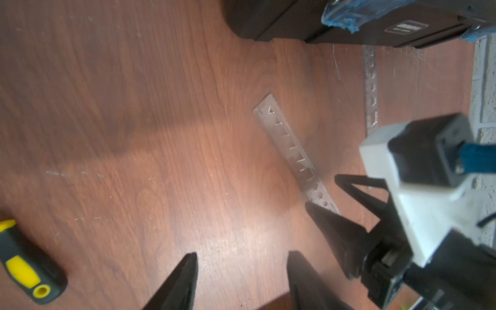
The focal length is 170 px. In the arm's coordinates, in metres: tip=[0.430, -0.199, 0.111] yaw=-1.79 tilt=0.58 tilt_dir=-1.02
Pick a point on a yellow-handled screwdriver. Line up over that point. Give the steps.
Yellow-handled screwdriver: at (44, 287)
Spot straight below the gripper: (206, 201)
Error right in the picture ≈ -0.120 m
Error up in the picture ≈ -0.037 m
Picture right, in the arm's axes = (cos(yaw), sin(yaw)) = (cos(-1.79), sin(-1.79)) = (-0.217, -0.976)
Picture up, in the arm's axes = (-sin(yaw), cos(yaw)) = (0.976, -0.217)
Move = error right × picture right + error up × picture up = -0.120 × (-0.217, -0.976) + (-0.037) × (0.976, -0.217) = (-0.010, 0.125) m
Goal = tip + move = (0.430, -0.199) + (-0.010, 0.125) = (0.420, -0.074) m
Distance to move = √((-0.010)² + 0.125²) = 0.125 m
Lined up before moving (within 0.02 m)? 0.125 ≥ 0.02, so no
